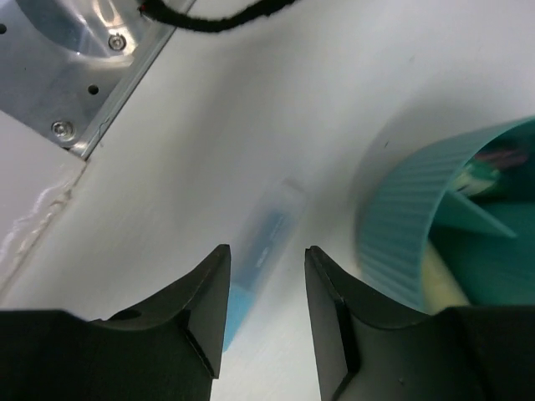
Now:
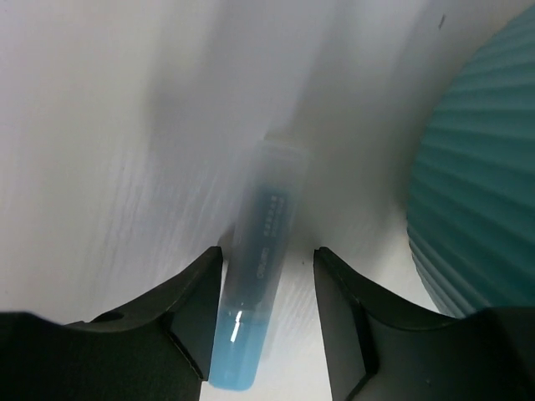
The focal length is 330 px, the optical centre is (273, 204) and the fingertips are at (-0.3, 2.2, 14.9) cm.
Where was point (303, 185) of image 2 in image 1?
[301, 211]
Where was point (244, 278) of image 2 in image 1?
[244, 267]
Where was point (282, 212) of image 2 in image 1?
[284, 226]
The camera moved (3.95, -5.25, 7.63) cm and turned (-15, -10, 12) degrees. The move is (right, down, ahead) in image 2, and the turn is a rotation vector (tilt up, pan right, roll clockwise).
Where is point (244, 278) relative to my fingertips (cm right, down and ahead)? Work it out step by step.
Match in image 1: (244, 267)
Lens distortion: small
With the camera's turn undone = (244, 267) rotated by (15, 10, -12) degrees = (306, 179)
Disparity in y = 179 − 278 = -99 px
Pixels from centre = 179 − 204 = -25 px
Depth = (focal length × move down − pixels from centre × move ahead) ÷ disparity = (330 × (-5.25) − (-25) × 7.63) ÷ (-99) = (-1732.5 − (-190.75)) ÷ (-99) = -1541.75 ÷ (-99) = 15.6 cm
Right of the camera = (x − centre x) × depth ÷ focal length = (244 − 273) × 15.6 ÷ 330 = -1.4 cm
Down from the camera = (y − centre y) × depth ÷ focal length = (278 − 204) × 15.6 ÷ 330 = 3.5 cm
Offset = (right, down, depth) − fingertips = (-1.4, 3.5, 15.6) − (-0.3, 2.2, 14.9) = (-1.1, 1.3, 0.7) cm
Between the fingers? maybe
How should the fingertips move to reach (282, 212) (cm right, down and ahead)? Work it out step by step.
Match in image 1: (284, 226)
Lens distortion: small
With the camera's turn undone = (284, 226) rotated by (15, 10, -12) degrees = (338, 130)
Disparity in y = 130 − 212 = -82 px
Pixels from centre = 130 − 204 = -74 px
Depth = (focal length × move down − pixels from centre × move ahead) ÷ disparity = (330 × (-5.25) − (-74) × 7.63) ÷ (-82) = (-1732.5 − (-564.62)) ÷ (-82) = -1167.88 ÷ (-82) = 14.2 cm
Right of the camera = (x − centre x) × depth ÷ focal length = (282 − 273) × 14.2 ÷ 330 = 0.4 cm
Down from the camera = (y − centre y) × depth ÷ focal length = (212 − 204) × 14.2 ÷ 330 = 0.3 cm
Offset = (right, down, depth) − fingertips = (0.4, 0.3, 14.2) − (-0.3, 2.2, 14.9) = (0.7, -1.9, -0.7) cm
Between the fingers? maybe
